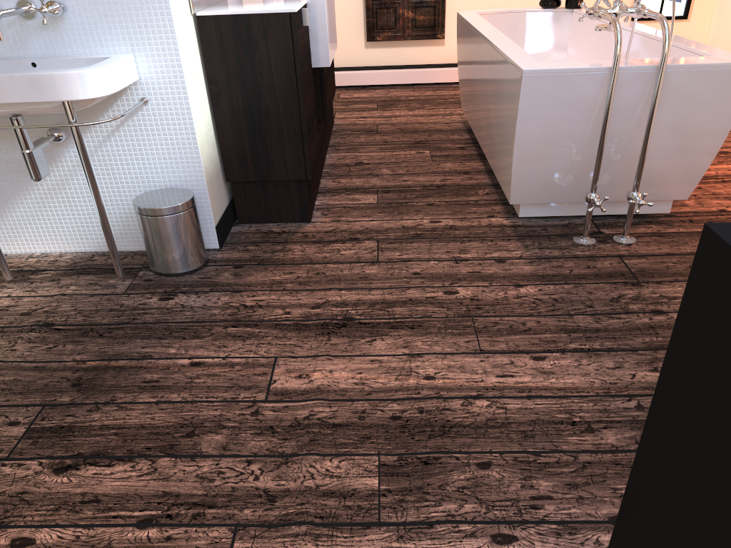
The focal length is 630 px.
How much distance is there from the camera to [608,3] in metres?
2.36

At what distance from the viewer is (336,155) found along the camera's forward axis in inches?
144

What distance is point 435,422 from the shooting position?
1.61 meters

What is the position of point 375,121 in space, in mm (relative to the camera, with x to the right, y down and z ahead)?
(66, -1214, 4320)

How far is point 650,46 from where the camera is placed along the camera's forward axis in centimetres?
282

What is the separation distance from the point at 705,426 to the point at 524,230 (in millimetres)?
1979

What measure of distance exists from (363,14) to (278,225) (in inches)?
128

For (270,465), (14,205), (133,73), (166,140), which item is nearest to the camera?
(270,465)

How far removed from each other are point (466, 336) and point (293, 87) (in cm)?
122

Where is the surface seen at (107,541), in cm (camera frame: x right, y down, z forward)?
(-54, 51, 133)

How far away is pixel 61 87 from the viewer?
1.90m

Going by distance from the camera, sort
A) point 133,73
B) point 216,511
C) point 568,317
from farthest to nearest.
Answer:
point 133,73, point 568,317, point 216,511

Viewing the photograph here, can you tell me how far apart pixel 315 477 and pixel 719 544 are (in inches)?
36.8

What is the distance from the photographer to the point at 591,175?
8.21 ft

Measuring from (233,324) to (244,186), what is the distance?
2.81 ft

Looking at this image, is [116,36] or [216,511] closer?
[216,511]

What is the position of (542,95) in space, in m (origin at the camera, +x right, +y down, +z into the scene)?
(0.63, -0.72, 2.25)

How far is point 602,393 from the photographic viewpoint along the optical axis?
66.2 inches

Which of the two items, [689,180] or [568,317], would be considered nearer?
[568,317]

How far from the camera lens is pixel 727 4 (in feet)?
16.4

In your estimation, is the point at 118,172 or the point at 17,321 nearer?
the point at 17,321

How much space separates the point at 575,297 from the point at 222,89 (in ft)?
5.05

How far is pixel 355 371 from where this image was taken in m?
1.81
